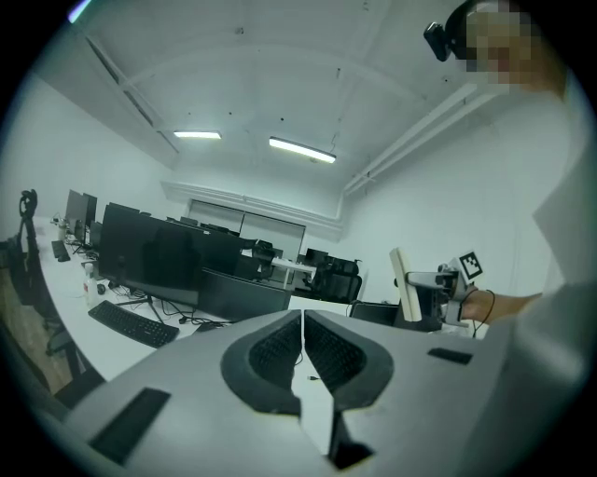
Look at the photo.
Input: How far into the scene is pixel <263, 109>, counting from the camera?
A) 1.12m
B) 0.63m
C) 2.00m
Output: C
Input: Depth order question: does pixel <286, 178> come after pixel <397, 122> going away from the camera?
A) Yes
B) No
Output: A
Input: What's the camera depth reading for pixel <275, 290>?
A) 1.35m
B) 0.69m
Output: B
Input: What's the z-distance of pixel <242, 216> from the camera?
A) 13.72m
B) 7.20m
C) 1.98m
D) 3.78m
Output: D
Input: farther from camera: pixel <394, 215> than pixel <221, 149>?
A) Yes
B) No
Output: B
